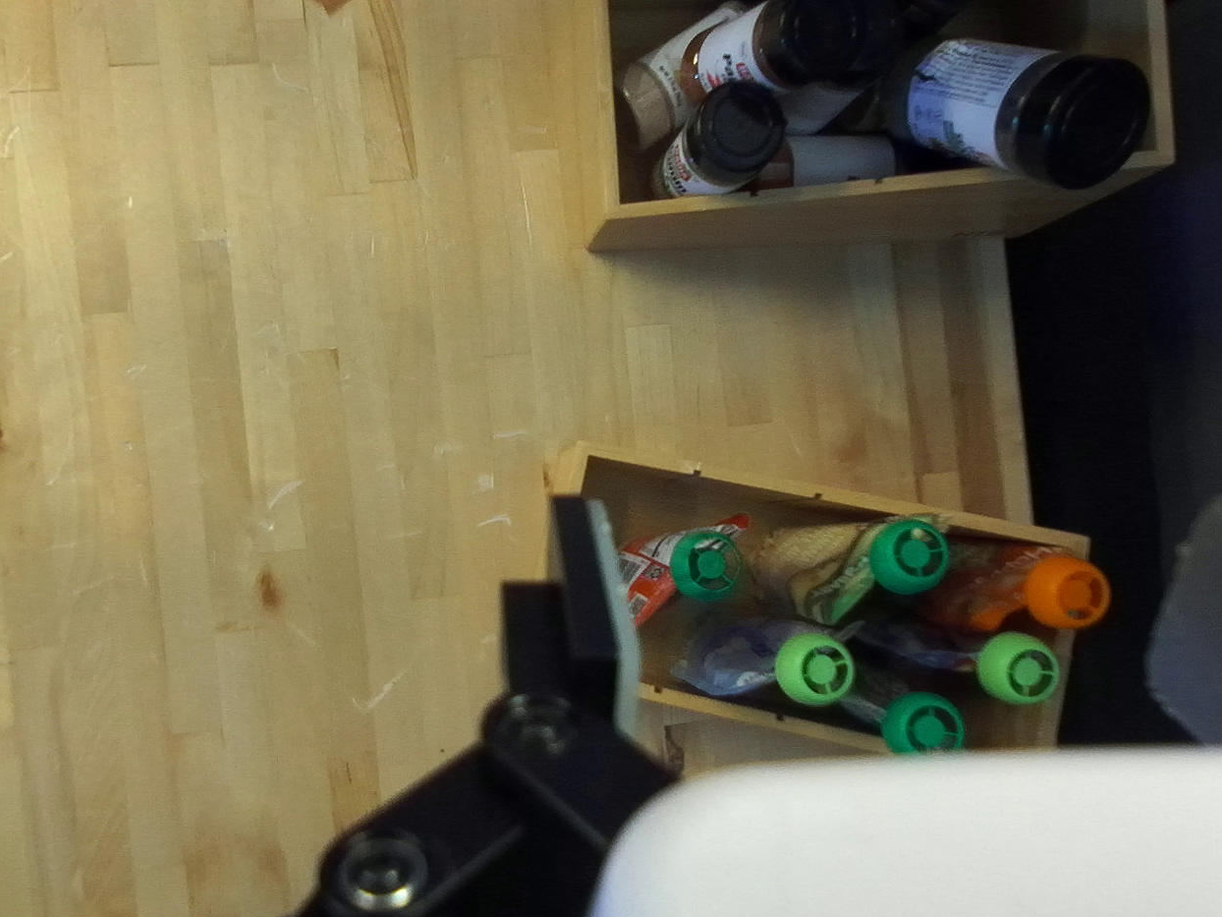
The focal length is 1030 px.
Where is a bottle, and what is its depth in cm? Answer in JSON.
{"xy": [1034, 112], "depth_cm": 45.4}
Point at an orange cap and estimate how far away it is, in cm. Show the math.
Position in the image: (1067, 588)
Edges: (1024, 591), (1110, 591)
Size in pixels = 1110 - 1024 = 86 px
Real size ~ 3.6 cm
Depth = focal length * real size / size in pixels = 1030 * 3.6 / 86 = 43.1 cm
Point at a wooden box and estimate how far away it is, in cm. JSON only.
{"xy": [667, 495], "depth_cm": 60.4}
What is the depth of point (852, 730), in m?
0.590
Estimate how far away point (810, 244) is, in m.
0.619
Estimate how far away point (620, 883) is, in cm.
8.6
